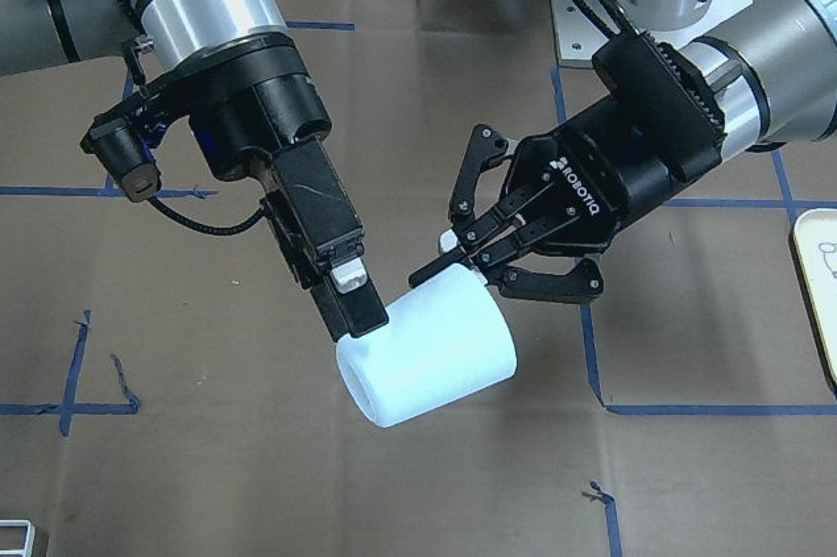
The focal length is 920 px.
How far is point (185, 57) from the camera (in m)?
0.505
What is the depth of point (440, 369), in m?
0.516
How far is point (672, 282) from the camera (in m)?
0.938
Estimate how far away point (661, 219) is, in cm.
98.1
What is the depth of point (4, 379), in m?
0.850
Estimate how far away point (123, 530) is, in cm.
79.3
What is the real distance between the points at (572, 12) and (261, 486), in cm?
66.6
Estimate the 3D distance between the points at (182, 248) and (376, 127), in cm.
25.1
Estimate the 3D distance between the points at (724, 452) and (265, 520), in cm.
42.2
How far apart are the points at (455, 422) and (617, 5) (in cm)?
56.1
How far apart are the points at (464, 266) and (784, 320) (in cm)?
52.2
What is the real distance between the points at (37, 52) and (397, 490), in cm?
46.3
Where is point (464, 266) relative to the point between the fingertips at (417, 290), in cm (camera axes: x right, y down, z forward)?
2.7, -1.4, -1.4
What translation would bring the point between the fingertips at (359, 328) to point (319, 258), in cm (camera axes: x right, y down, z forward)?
-1.7, -4.0, -5.7
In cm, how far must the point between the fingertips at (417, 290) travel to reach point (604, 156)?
13.4
